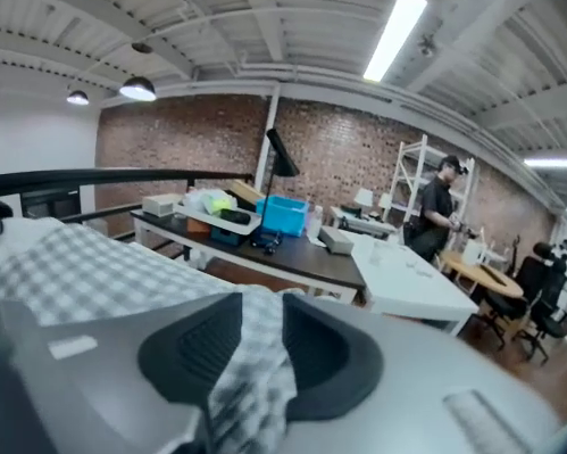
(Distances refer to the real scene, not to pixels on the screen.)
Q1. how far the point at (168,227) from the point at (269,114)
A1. 2.52m.

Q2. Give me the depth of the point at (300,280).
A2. 0.67m.

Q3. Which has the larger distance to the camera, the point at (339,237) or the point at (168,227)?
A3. The point at (339,237).

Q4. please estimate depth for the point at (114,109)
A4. 2.90m.

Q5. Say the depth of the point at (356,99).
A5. 2.27m.

